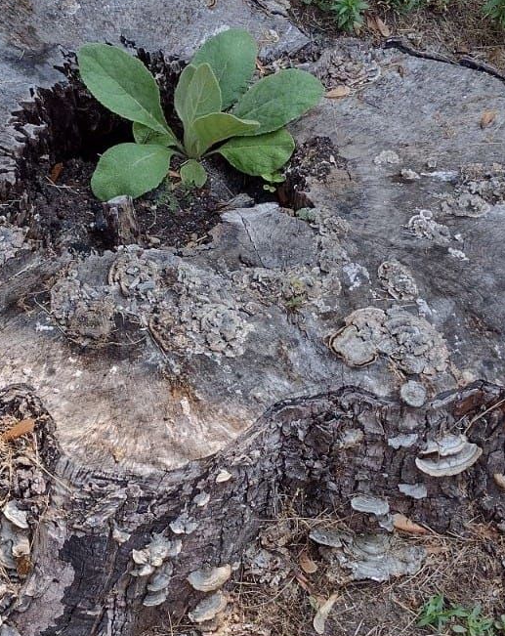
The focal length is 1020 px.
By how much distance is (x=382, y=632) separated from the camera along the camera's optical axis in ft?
8.01

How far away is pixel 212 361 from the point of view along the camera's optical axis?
229 centimetres

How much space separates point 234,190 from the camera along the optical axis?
9.65 ft

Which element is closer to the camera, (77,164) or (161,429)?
(161,429)

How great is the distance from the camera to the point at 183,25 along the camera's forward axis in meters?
3.11

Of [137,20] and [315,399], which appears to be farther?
[137,20]

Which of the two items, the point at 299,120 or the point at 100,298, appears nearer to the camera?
the point at 100,298

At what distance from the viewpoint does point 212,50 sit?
2.92 m

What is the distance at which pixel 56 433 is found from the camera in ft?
7.03

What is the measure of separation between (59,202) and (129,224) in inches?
11.4

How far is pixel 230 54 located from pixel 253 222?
590 millimetres

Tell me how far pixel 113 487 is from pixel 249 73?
133 cm

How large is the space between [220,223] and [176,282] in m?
0.27

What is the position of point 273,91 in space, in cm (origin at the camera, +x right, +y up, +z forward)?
(5, 60, 283)

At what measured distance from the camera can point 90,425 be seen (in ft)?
7.08

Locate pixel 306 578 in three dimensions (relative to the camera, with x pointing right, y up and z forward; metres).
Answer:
(0.13, -0.65, 2.49)

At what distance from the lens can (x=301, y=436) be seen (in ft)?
7.64

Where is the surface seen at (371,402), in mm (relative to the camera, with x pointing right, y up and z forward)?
(267, -194, 2321)

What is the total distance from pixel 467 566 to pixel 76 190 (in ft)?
4.84

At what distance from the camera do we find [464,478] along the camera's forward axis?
2518 millimetres

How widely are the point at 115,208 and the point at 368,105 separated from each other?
2.71 feet
